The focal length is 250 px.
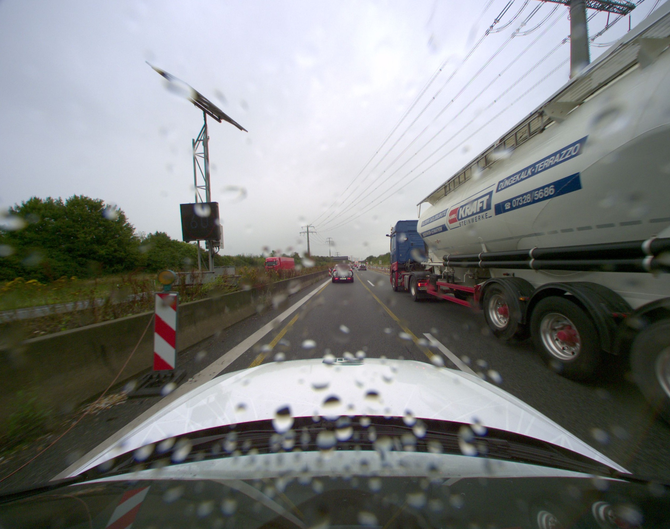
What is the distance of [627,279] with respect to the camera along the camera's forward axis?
2985 millimetres

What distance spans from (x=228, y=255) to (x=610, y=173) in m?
76.5

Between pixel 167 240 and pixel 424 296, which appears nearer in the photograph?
pixel 424 296

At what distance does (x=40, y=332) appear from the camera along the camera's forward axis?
322cm

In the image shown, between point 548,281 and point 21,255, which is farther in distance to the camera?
point 21,255

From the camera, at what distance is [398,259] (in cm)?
1268

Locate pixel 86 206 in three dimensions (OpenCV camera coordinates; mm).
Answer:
(-34897, -7674, 34547)

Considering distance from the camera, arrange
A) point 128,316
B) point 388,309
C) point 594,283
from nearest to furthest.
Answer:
point 594,283 → point 128,316 → point 388,309

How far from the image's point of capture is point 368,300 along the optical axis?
10549 millimetres

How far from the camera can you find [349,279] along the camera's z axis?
1962 centimetres

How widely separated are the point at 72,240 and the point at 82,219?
2.97 metres

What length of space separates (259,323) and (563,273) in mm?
6357

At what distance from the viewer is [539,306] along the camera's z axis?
365cm

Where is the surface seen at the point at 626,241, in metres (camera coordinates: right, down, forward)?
(3.23, -0.24, 2.82)

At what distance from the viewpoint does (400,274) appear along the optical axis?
12734mm

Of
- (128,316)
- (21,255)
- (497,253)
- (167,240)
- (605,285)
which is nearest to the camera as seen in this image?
(605,285)

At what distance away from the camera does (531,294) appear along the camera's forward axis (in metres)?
3.76

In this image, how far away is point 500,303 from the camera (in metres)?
4.50

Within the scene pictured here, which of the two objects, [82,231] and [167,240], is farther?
[167,240]

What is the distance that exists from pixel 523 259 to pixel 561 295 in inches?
33.5

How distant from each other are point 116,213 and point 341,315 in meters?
47.4

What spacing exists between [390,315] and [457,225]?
314 cm

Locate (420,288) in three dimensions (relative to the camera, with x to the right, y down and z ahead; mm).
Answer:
(2914, 908, 9015)
